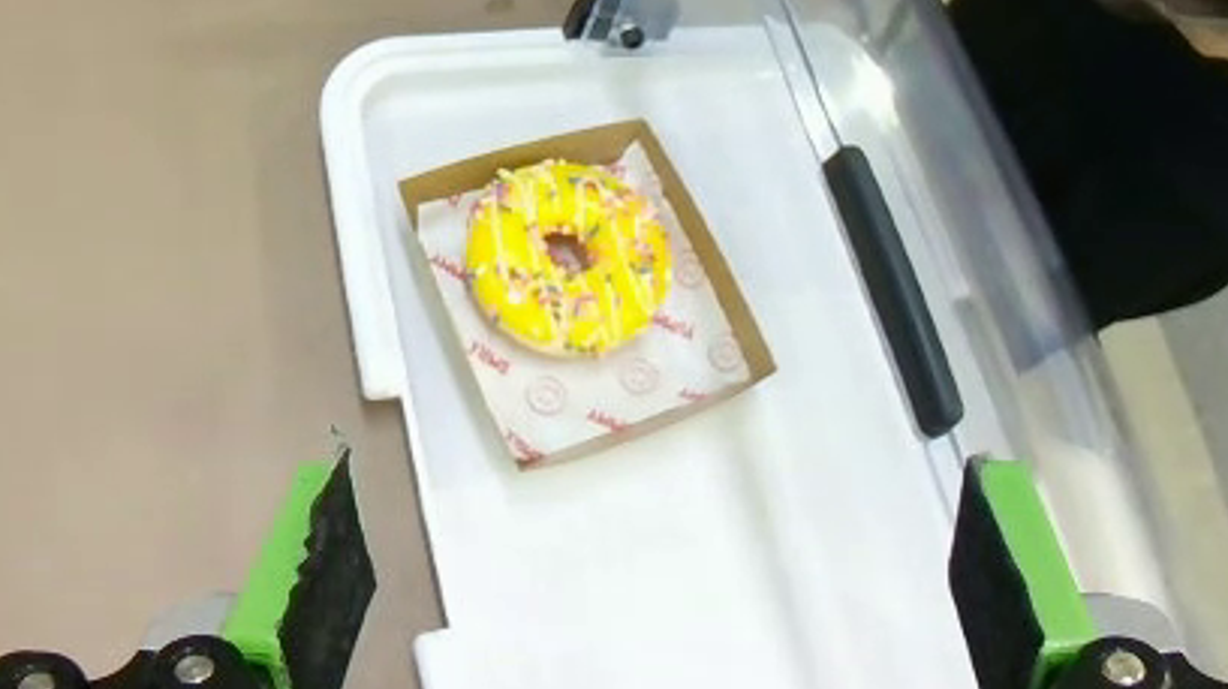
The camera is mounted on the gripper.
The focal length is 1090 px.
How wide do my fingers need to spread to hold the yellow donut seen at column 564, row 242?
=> 9.3 centimeters
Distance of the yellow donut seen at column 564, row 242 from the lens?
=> 48.6 centimeters
